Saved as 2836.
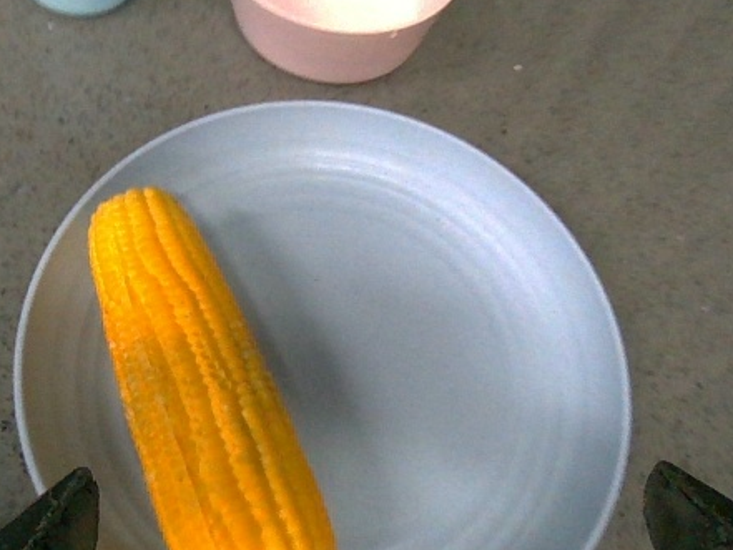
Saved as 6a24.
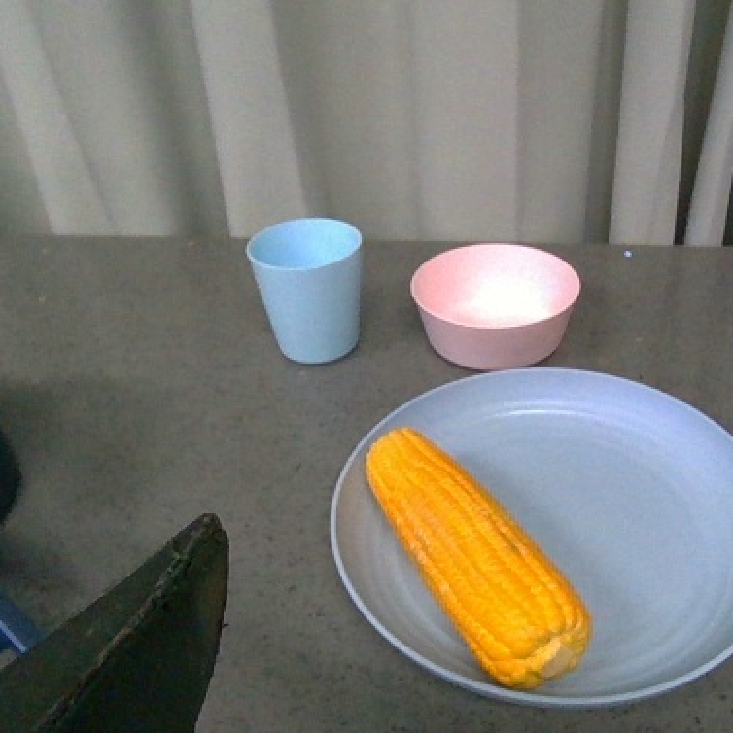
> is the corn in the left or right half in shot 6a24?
right
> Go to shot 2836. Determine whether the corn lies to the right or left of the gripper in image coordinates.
left
